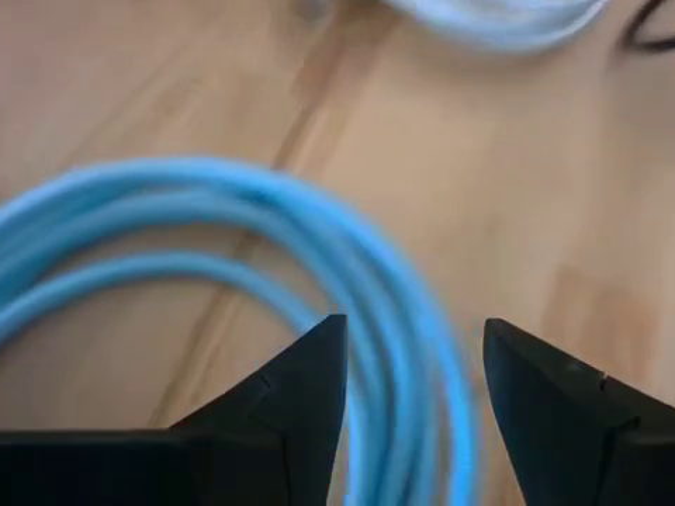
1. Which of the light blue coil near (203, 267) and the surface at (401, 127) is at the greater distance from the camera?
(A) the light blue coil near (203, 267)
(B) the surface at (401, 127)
B
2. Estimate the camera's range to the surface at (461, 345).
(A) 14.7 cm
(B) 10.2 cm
A
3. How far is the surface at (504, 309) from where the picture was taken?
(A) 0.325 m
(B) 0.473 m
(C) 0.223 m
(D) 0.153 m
D
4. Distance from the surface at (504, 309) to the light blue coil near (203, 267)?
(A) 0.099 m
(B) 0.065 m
A
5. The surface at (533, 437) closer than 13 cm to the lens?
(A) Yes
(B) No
A
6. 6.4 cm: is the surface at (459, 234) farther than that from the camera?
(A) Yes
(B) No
A
